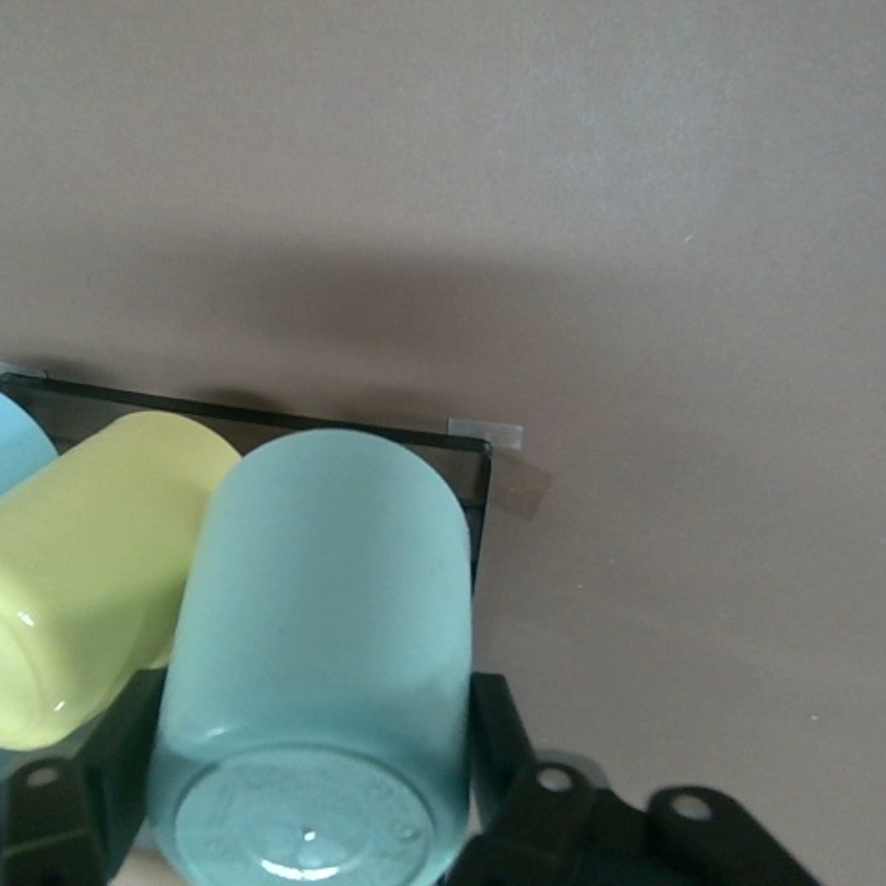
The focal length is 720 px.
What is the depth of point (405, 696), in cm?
11.8
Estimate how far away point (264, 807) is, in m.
0.116
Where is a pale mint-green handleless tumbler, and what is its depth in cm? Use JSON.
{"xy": [307, 765], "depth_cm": 11.2}
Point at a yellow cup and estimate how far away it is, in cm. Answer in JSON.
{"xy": [24, 617], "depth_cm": 15.5}
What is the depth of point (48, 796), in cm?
10.8
